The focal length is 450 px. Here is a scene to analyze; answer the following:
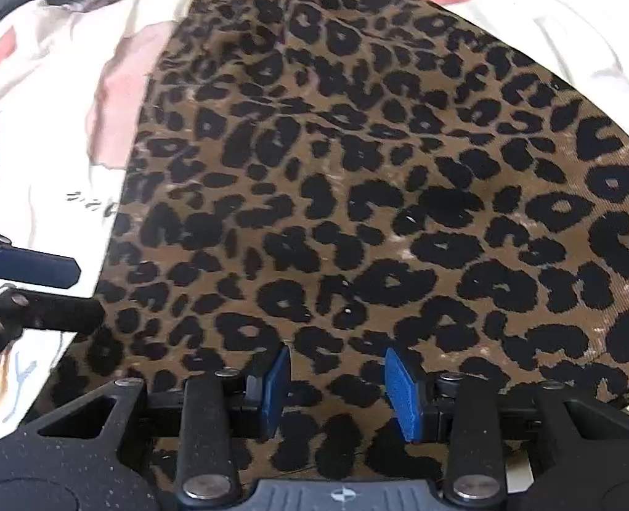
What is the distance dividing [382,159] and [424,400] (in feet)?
0.497

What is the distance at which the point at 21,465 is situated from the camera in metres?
0.055

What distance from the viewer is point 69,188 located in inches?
12.87

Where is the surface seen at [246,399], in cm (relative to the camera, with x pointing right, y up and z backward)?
(-1.4, -3.0, -9.1)

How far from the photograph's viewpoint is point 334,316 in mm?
209

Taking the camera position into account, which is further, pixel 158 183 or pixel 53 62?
pixel 53 62

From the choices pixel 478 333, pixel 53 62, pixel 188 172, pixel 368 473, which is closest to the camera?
pixel 368 473

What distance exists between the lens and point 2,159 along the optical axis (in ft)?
1.296

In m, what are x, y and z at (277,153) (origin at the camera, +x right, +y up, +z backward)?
(-0.021, 0.056, -0.249)

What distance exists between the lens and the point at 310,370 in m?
0.189

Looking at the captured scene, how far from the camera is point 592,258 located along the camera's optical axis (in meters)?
0.172

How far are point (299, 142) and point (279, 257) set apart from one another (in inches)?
2.57

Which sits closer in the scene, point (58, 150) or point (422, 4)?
point (422, 4)

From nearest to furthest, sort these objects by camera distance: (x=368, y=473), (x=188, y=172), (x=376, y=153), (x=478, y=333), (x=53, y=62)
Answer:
(x=368, y=473) → (x=478, y=333) → (x=376, y=153) → (x=188, y=172) → (x=53, y=62)

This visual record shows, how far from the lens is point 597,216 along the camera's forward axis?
0.572 feet

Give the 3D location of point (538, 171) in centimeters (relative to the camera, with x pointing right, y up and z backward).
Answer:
(10.6, 4.0, -19.5)

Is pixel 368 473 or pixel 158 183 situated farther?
pixel 158 183

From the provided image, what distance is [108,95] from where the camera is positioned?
37.9 cm

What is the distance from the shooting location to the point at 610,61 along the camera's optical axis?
0.231 meters

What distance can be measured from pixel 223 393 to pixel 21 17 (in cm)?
67.2

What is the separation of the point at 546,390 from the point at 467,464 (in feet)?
0.101

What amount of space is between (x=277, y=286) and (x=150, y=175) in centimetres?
11.7

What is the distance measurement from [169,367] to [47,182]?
24.4 centimetres
